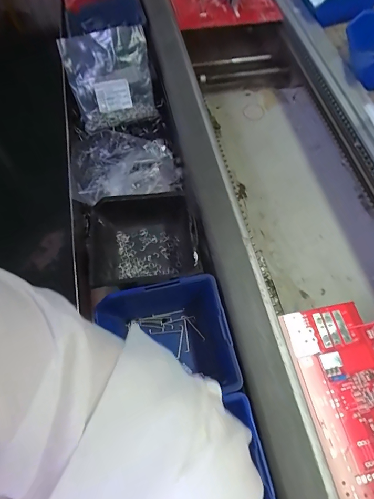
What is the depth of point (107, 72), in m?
0.472
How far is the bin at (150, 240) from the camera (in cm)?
40.2
